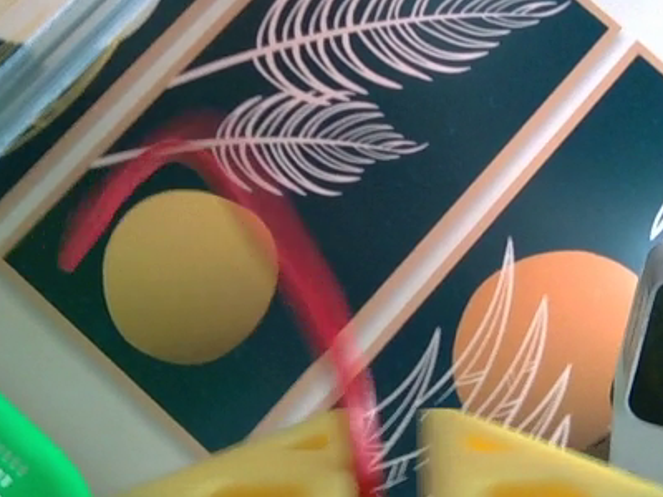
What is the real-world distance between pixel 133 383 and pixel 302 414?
17.3cm

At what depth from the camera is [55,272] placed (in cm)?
69.7

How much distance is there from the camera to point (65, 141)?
0.701m

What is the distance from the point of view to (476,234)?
674 millimetres

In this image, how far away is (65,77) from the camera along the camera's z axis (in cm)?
69.6

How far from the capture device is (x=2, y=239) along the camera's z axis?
2.296ft

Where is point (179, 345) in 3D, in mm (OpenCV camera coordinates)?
(-152, 97, 688)

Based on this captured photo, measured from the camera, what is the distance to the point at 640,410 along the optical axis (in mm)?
159

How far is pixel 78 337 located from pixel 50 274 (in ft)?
0.233

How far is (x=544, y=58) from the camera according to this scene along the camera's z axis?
67.4cm

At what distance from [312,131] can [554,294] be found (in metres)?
0.304

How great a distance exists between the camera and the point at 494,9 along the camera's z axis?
67.9 centimetres

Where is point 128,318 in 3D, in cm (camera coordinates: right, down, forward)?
(-20.5, 7.0, 69.1)

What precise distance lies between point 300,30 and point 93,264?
0.325 meters

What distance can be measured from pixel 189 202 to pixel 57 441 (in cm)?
26.8

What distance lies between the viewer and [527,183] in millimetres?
672

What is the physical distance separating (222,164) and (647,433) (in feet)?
1.902

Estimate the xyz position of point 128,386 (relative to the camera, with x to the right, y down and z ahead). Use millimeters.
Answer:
(-202, 138, 688)
